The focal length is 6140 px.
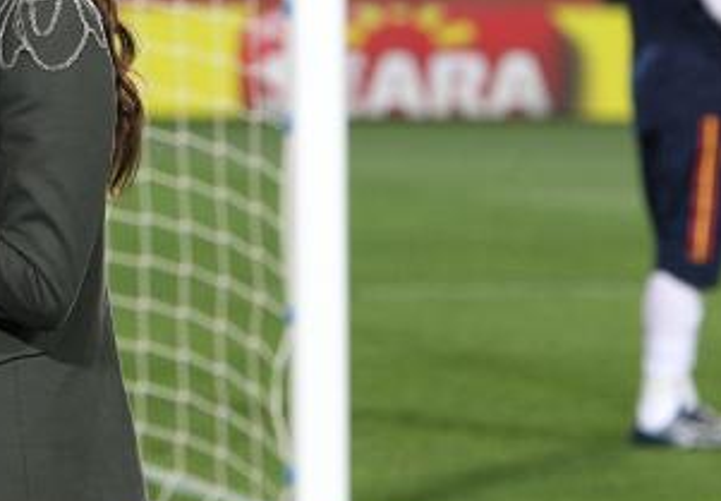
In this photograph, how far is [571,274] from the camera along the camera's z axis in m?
27.8

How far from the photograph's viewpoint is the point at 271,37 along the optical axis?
4151 cm

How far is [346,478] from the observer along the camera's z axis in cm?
1566

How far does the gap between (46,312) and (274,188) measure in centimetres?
2628

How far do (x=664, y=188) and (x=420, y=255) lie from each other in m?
11.2

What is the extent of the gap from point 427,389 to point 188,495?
4290mm

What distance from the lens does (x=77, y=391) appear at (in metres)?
7.01

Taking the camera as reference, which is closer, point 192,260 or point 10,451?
point 10,451

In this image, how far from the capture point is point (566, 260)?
94.7 feet

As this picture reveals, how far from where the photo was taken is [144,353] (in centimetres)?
2141

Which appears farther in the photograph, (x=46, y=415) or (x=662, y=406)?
(x=662, y=406)

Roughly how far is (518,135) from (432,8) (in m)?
3.10

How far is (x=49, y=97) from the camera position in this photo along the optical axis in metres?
6.75

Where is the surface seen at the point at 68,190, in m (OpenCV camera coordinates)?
(-0.32, -0.07, 6.73)

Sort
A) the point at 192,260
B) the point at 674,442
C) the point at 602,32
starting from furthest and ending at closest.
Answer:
the point at 602,32, the point at 192,260, the point at 674,442

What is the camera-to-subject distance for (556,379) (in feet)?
69.7

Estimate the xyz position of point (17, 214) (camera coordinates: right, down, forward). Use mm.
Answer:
(-375, -39, 6713)

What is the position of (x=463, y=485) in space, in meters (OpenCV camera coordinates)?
(0.28, 0.64, 16.82)

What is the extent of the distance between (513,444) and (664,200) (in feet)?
2.93

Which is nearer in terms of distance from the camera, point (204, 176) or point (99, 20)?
point (99, 20)

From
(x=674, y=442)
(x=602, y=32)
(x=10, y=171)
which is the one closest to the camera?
(x=10, y=171)

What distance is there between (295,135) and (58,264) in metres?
8.57

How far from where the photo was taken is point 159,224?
26646mm
